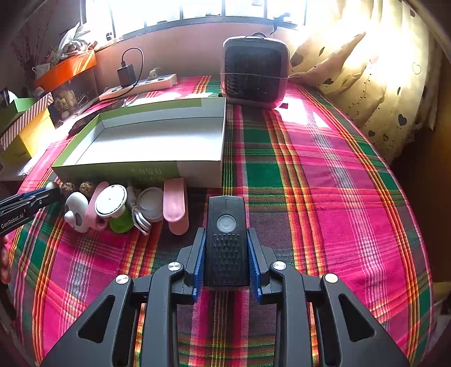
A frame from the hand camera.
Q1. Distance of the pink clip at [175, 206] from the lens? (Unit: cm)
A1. 13.1

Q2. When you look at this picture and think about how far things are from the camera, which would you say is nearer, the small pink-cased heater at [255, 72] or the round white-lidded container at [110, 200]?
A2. round white-lidded container

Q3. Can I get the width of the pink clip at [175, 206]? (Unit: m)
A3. 0.020

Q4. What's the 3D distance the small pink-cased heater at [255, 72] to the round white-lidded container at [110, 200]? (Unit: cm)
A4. 27.1

